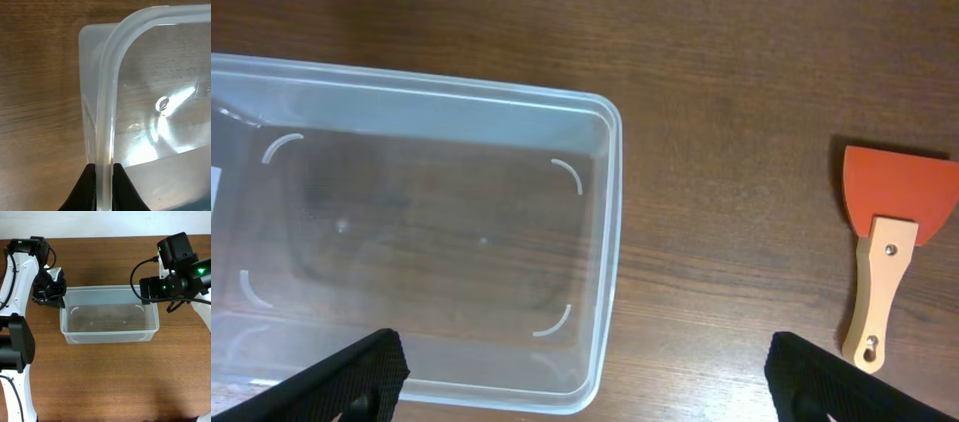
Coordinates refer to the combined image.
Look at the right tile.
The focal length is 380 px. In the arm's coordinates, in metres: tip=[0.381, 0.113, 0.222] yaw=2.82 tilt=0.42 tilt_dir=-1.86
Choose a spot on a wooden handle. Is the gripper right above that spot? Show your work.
Wooden handle: at (881, 254)
Spot straight below the gripper: (586, 247)
Offset right in the image: about 0.240 m
Offset up in the image: about -0.001 m
Image right, in the arm's axes = (cos(yaw), sin(yaw)) = (cos(2.82), sin(2.82)) = (-0.949, 0.316)
Image up, in the arm's axes = (-sin(yaw), cos(yaw)) = (-0.316, -0.949)
Move = offset right * image right + offset up * image up = 0.240 * (-0.949, 0.316) + (-0.001) * (-0.316, -0.949) = (-0.227, 0.077) m
Goal = tip + move = (0.381, 0.113) + (-0.227, 0.077) = (0.154, 0.190) m
Distance to move = sqrt((-0.227)^2 + 0.077^2) = 0.240 m
Lined up (within 0.02 m)? 0.240 >= 0.02, so no
